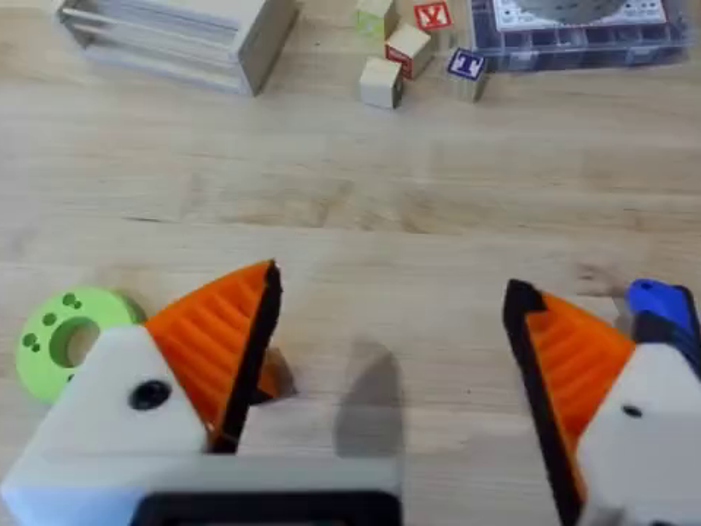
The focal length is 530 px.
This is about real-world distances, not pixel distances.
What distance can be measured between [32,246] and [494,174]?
388mm

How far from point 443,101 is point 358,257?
0.549 feet

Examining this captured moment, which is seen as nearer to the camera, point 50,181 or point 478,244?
point 478,244

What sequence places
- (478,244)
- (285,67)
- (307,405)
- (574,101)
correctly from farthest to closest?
(285,67), (574,101), (478,244), (307,405)

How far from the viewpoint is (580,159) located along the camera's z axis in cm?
44.1

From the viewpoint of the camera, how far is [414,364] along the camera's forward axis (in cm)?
39.3

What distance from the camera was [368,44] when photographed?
0.506m

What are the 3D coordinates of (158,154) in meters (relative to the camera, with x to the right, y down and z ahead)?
(-0.168, -0.096, 0.481)

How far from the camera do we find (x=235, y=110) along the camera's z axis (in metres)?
0.491

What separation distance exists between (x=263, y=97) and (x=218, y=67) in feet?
0.166

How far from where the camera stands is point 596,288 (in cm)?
40.0

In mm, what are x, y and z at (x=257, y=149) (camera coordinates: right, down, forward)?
(-81, -100, 474)

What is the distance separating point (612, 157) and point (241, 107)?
32.9 cm

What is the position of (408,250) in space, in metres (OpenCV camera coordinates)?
(0.046, -0.010, 0.426)

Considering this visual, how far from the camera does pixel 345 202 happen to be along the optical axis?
0.447 meters

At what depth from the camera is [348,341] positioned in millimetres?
404

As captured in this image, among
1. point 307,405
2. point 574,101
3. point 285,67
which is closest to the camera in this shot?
point 307,405

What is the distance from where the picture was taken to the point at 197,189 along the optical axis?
1.524 feet

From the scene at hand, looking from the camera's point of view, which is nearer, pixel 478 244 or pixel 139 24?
pixel 478 244

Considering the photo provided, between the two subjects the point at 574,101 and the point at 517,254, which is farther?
the point at 574,101

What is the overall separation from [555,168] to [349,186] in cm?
17.4

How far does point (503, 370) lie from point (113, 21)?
45.0cm

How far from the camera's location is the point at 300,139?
18.66 inches
